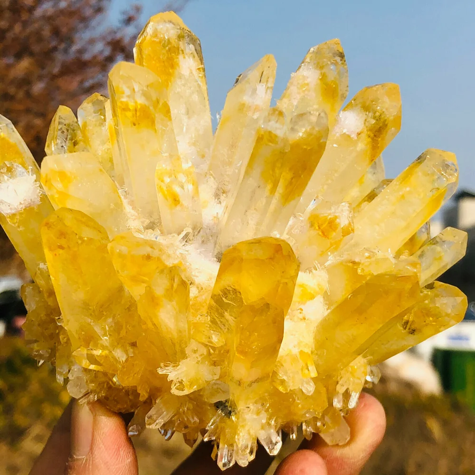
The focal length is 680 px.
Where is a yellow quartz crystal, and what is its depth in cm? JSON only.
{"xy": [180, 83], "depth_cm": 17.8}
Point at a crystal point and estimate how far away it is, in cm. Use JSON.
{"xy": [96, 129], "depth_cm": 18.2}
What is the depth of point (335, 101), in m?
0.174
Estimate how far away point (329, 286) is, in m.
0.164
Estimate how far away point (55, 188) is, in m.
0.155
